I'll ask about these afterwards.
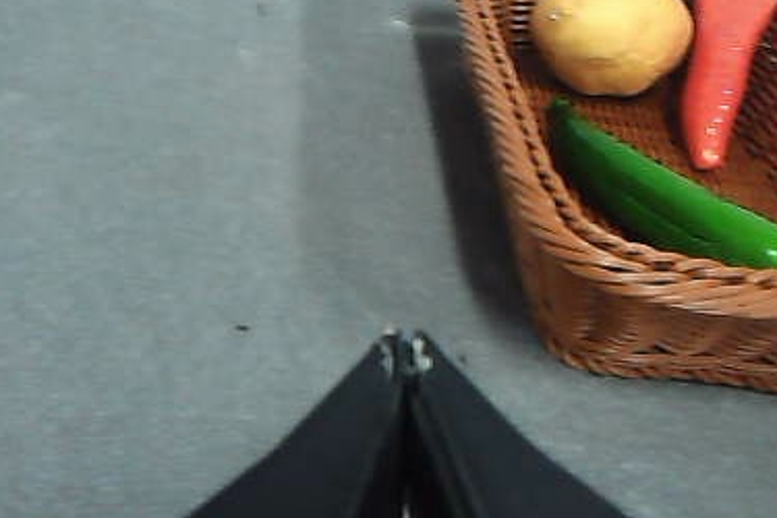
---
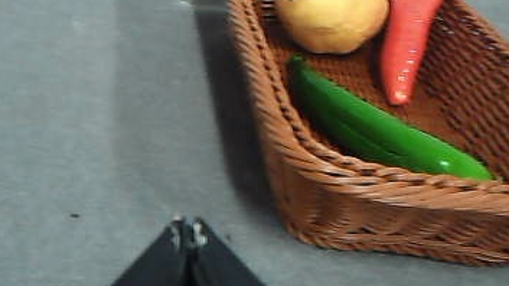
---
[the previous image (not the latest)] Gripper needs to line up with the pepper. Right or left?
right
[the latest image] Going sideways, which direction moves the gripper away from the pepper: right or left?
left
